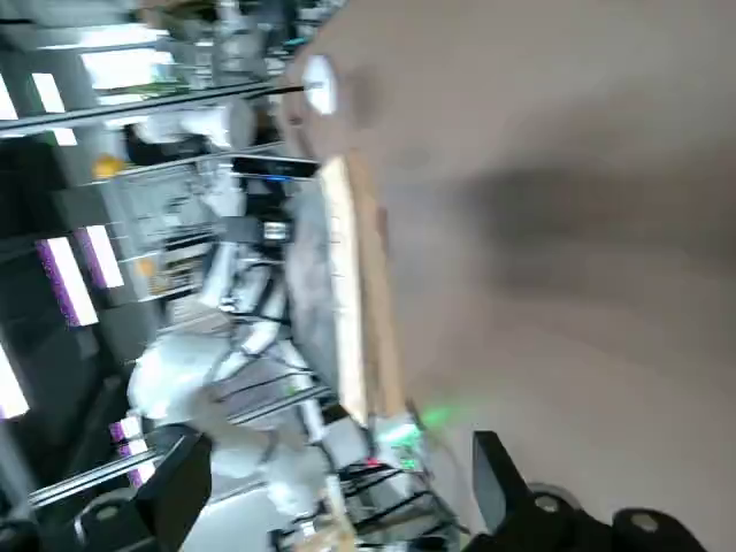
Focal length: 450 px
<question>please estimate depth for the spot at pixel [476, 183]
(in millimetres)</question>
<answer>656 millimetres.</answer>
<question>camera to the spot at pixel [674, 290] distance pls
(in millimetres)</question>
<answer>418 millimetres.</answer>
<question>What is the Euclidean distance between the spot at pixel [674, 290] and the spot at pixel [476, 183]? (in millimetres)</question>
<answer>310 millimetres.</answer>
